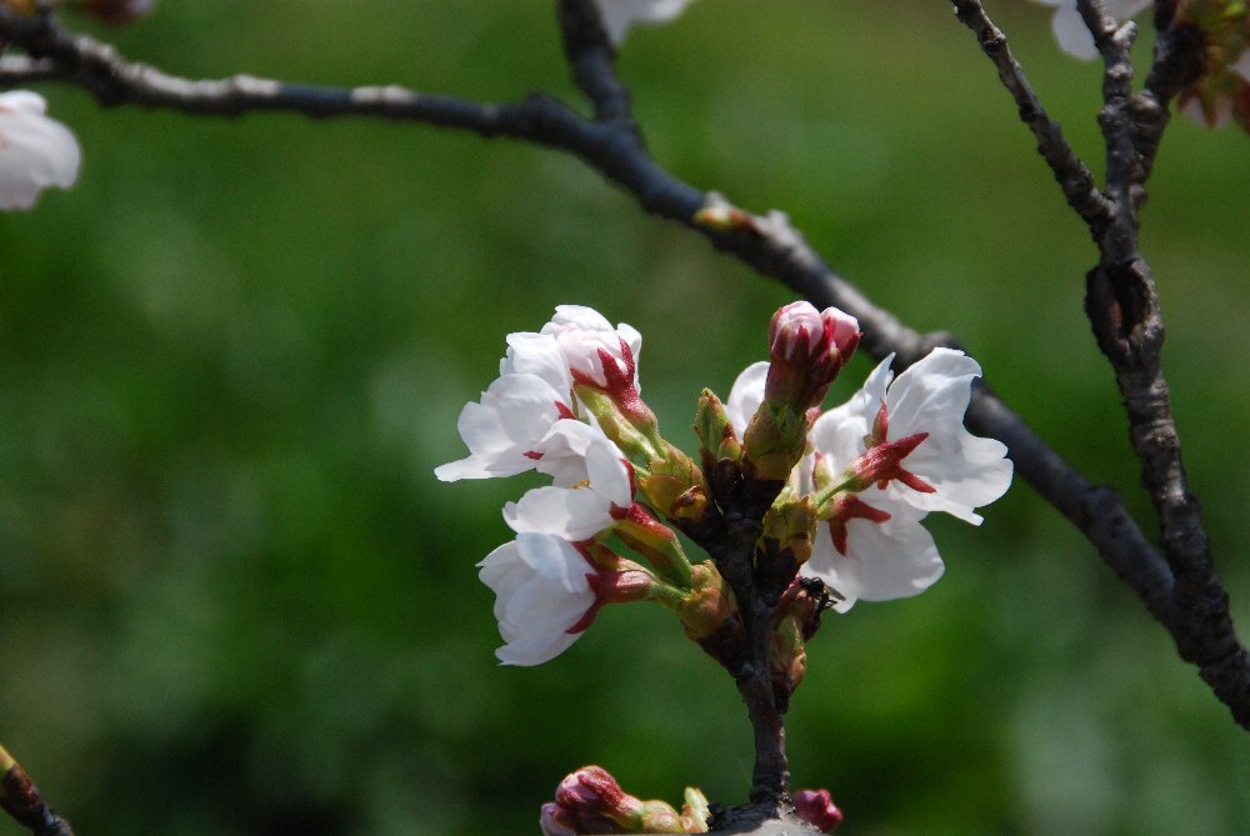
Question: I'm checking: the white petal at [946, 439] further than 430 millimetres from the camera? Reply YES or NO.
Answer: NO.

Question: Say the depth of the flower cluster at [745, 437]. A rough figure will do.
Answer: 230 millimetres.

Question: i need the depth for the cherry blossom at [916, 484]
A rough figure will do.
Answer: 237 millimetres.

Question: Report the depth value at the pink flower bud at [808, 353]. A rough figure will do.
Answer: 231 millimetres.

Question: I need the actual distance from the white petal at [946, 439] to pixel [759, 501], not the on-screen one. A rough figure will do.
Answer: 23 millimetres.

Question: Pixel [24, 153] vs pixel [1139, 390]: is the first one nearer the camera? Reply YES or NO.
Answer: NO.

Question: Can you tell how far pixel [759, 501] is from the camera? A rough figure will do.
Answer: 229 millimetres.

